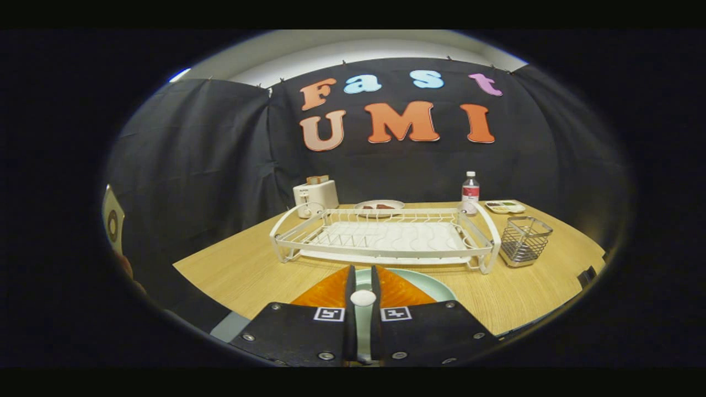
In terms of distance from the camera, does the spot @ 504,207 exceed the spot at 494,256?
yes
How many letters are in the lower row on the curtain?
There are three letters in the lower row.
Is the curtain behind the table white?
No, it's black.
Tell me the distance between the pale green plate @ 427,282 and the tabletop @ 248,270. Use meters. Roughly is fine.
approx. 0.38 meters
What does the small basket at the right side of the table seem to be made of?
It seems to be made of metal wire.
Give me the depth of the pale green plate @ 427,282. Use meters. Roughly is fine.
approx. 0.24 meters
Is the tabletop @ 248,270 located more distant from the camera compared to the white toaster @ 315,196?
no
